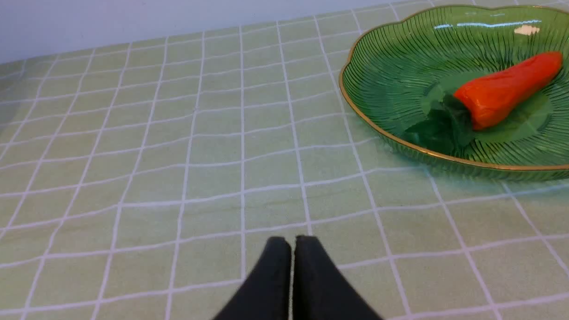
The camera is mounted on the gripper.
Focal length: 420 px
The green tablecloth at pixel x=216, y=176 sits 0.331 meters from the camera.
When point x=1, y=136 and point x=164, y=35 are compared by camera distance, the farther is point x=164, y=35.
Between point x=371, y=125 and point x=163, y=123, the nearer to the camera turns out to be point x=371, y=125.
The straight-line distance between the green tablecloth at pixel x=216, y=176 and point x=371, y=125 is 0.126 meters.
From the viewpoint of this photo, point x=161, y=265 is 0.269 meters away.
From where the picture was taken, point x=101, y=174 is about 0.350 meters away.
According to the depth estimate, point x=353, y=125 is 0.361 meters from the camera.
